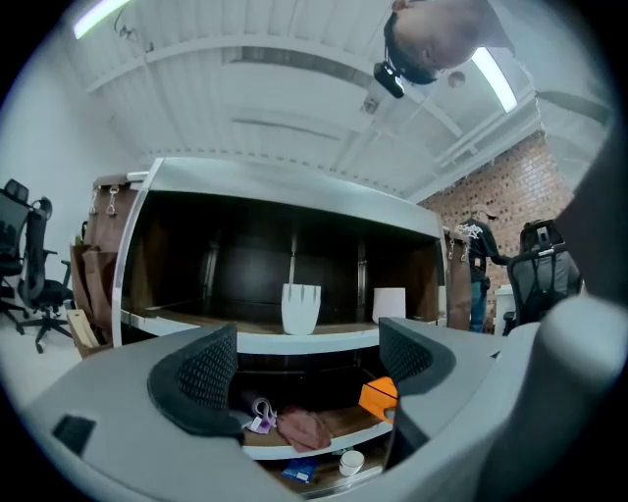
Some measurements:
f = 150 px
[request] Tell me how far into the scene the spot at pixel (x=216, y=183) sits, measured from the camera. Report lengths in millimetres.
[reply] 224 mm.
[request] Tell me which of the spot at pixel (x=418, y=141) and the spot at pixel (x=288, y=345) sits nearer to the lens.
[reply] The spot at pixel (x=288, y=345).
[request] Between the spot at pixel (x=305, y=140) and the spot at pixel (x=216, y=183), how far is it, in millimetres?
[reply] 2357 mm.
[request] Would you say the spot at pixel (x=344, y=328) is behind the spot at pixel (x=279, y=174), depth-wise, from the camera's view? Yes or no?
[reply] Yes.
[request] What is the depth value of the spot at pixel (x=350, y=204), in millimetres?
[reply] 284 mm.
